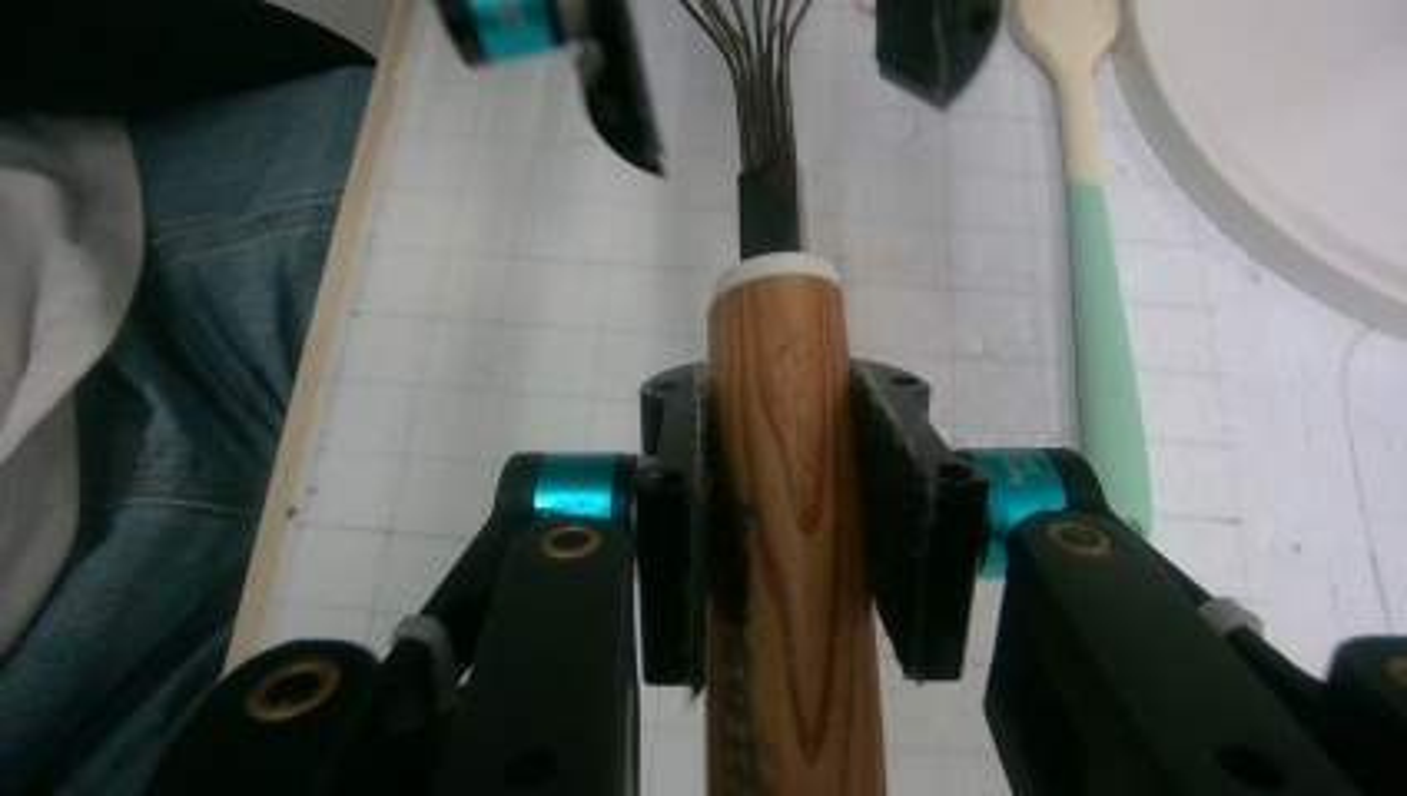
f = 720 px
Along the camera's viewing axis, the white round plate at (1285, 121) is 0.204 meters out.
